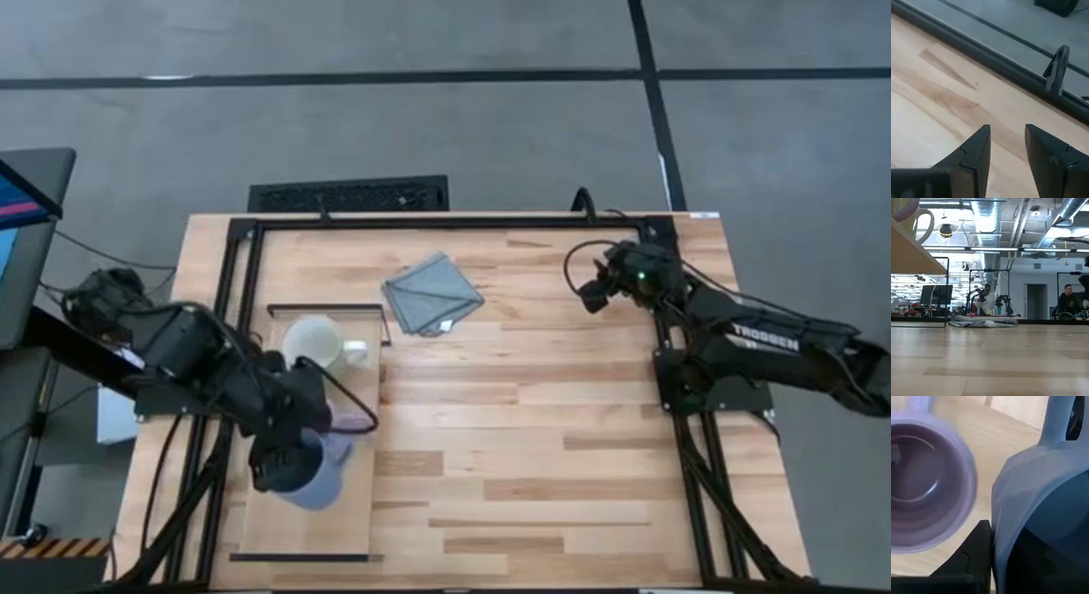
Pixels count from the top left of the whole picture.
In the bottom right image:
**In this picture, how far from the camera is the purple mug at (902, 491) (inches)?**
Approximately 8.2 in

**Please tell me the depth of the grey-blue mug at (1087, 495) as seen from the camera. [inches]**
Approximately 5.6 in

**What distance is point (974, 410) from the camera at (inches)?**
Approximately 9.2 in

